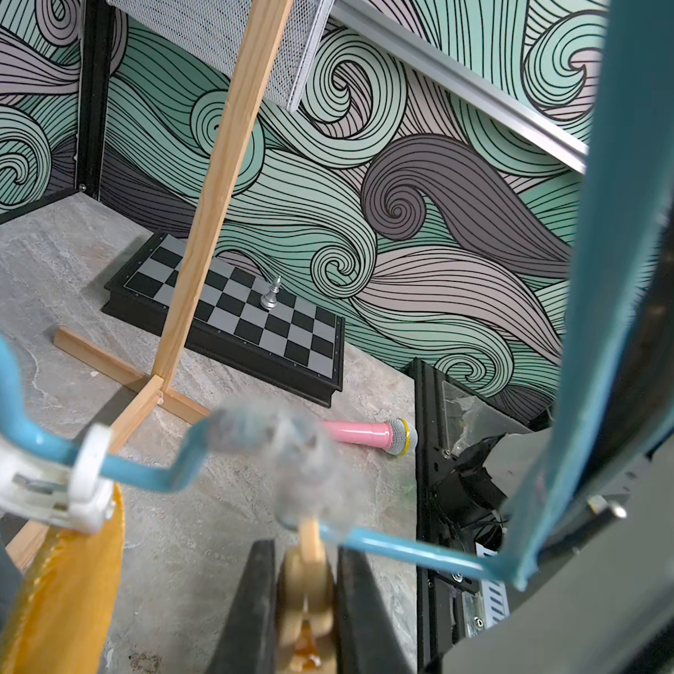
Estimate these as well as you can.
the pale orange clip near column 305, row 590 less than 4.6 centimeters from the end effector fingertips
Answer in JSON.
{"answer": true}
